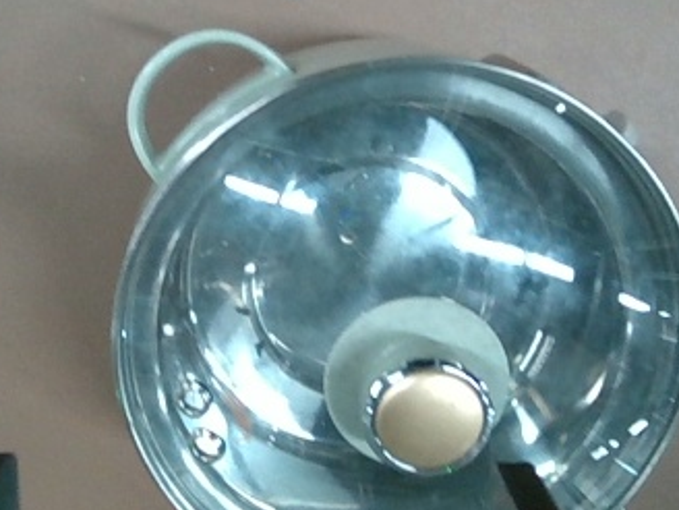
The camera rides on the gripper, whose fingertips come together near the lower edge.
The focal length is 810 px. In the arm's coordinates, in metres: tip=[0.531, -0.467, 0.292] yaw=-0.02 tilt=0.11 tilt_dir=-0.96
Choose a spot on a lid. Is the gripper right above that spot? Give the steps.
Lid: pixel (417, 274)
Going straight down, the gripper lands at: (253, 217)
Error right in the picture ≈ 0.083 m
Error up in the picture ≈ -0.023 m
Picture right, in the arm's axes = (cos(yaw), sin(yaw)) = (cos(-0.02), sin(-0.02)) = (1.000, -0.020)
Picture up, in the arm's axes = (-sin(yaw), cos(yaw)) = (0.020, 1.000)
Move = error right × picture right + error up × picture up = 0.083 × (1.000, -0.020) + (-0.023) × (0.020, 1.000) = (0.083, -0.025) m
Target = tip + move = (0.531, -0.467) + (0.083, -0.025) = (0.614, -0.492) m
Length of the move = √(0.083² + (-0.025)²) = 0.087 m
Lined up (within 0.02 m)? 0.087 ≥ 0.02, so no
